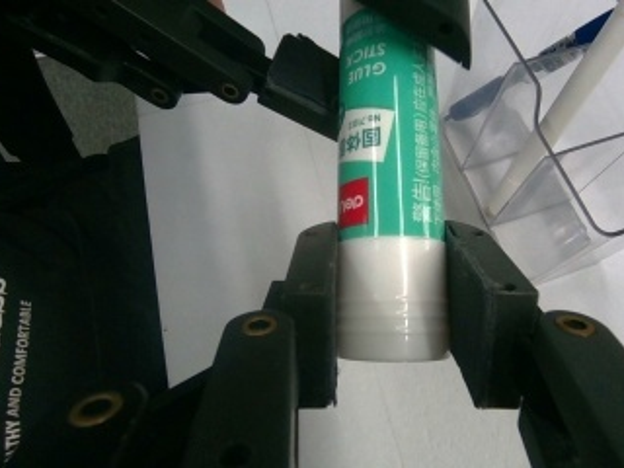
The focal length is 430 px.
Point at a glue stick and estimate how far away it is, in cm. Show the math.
Pixel: (390, 147)
Endpoints: (338, 185), (441, 185)
Apparent size = 441 - 338 = 103 px
True size ≈ 2.3 cm
Distance = focal length · true size / apparent size = 430 · 2.3 / 103 = 9.6 cm
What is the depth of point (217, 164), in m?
0.27
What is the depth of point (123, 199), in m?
0.34
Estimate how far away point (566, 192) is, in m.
0.18
